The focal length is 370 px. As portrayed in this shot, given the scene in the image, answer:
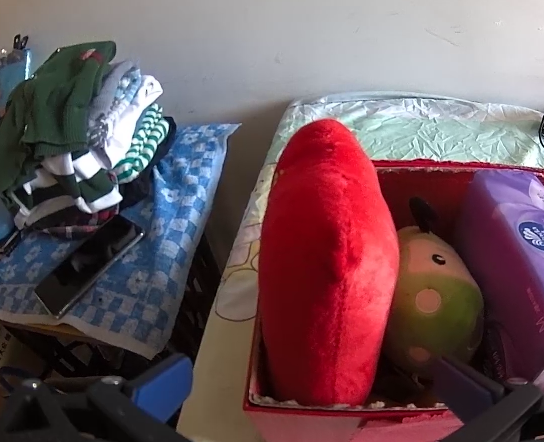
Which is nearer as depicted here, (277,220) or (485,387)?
(485,387)

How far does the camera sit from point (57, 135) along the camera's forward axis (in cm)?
37.0

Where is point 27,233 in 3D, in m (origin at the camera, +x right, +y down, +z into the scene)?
(-0.395, 0.006, 0.509)

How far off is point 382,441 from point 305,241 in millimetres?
112

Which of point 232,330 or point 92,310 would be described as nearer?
point 232,330

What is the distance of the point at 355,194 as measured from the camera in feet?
0.510

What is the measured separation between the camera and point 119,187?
1.580 feet

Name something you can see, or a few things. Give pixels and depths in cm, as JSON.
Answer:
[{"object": "red cushion", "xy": [326, 265], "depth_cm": 13.4}, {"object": "green plush toy", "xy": [436, 305], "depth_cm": 18.0}]

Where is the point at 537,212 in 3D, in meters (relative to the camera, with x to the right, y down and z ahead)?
(0.161, -0.010, 0.187)

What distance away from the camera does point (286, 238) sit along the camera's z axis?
5.96 inches

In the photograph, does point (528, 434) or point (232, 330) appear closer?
point (528, 434)

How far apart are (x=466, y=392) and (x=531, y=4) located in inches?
24.48

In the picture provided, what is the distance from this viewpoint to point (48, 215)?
0.476 meters

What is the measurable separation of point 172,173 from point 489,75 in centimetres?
53.4

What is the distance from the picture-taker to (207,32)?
57.5 cm

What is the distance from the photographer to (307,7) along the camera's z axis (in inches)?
20.54

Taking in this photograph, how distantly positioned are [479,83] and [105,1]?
0.670m

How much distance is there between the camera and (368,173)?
189 millimetres
